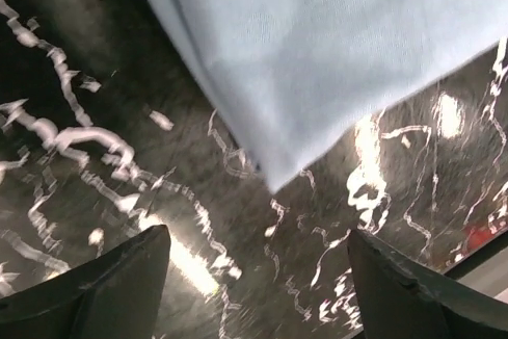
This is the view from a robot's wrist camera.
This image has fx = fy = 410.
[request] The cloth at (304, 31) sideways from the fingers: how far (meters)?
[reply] 0.015 m to the right.
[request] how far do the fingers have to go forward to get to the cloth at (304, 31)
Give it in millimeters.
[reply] About 40 mm.
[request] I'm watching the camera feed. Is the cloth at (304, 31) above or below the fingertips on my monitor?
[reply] Above.
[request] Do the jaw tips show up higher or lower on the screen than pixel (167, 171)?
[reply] Lower.
